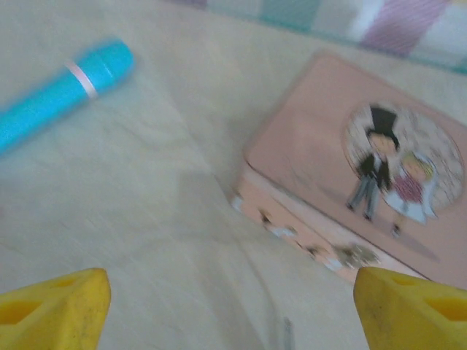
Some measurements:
Input: How far from the camera would you say the turquoise tube near (107, 62) is?
Output: 311 mm
Input: how much up/down does the arm need to go, in the end effector's frame, to face the turquoise tube near (107, 62) straight on
Output: up by 48 mm
Input: Current distance from fingertips to the pink picture tin near (352, 174)?
Output: 179 mm
Input: If I wanted my jaws lined up with the turquoise tube near (107, 62), how far would I slide sideways?
Output: left by 133 mm
